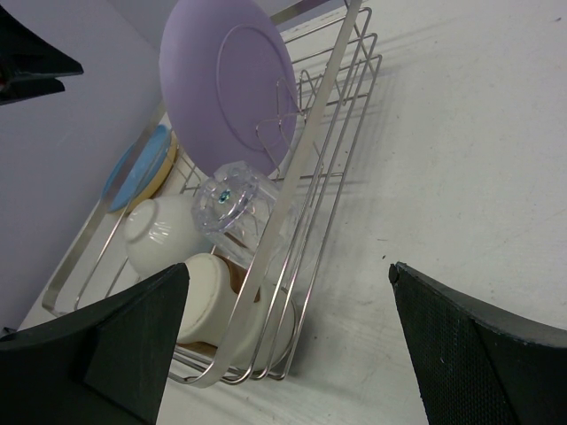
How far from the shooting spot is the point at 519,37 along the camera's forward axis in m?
0.34

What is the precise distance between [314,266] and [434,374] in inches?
9.20

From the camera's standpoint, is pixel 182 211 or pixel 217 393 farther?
pixel 182 211

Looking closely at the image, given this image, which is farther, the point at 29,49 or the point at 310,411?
the point at 29,49

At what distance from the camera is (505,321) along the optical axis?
0.08m

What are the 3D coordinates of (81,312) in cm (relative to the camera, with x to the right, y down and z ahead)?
(-5.4, 2.4, 8.8)

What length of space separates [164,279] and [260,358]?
145 mm

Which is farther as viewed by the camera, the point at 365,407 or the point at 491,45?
the point at 491,45

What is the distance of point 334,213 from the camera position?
350mm

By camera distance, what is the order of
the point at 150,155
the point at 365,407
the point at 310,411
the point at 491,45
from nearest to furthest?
the point at 365,407
the point at 310,411
the point at 491,45
the point at 150,155

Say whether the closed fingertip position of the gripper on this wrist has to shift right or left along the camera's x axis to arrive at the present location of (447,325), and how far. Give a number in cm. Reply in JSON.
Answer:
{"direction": "right", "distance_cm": 4.4}

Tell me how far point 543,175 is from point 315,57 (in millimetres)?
387

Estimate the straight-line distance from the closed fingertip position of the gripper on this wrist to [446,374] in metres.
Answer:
0.07

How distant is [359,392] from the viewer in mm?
253

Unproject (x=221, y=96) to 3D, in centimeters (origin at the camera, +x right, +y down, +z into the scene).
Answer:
(-6.2, -10.8, 30.9)

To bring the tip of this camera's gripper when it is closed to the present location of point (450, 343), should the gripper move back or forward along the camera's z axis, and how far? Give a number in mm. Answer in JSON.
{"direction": "back", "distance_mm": 57}

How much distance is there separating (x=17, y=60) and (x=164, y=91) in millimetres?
203

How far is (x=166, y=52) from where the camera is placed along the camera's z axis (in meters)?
0.28

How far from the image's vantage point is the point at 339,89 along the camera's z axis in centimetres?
44.7

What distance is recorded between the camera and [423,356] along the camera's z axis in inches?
4.39

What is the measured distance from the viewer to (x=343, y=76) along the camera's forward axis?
46.9cm

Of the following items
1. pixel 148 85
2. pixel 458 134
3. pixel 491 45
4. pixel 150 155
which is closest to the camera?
pixel 458 134

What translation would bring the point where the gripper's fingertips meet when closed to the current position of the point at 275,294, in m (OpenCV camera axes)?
(-0.009, 0.036, 0.095)

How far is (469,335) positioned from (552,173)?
0.24 m

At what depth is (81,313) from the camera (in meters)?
0.09

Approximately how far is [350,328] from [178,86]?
0.24 m

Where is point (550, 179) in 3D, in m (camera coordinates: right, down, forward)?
(0.191, -0.029, 0.253)
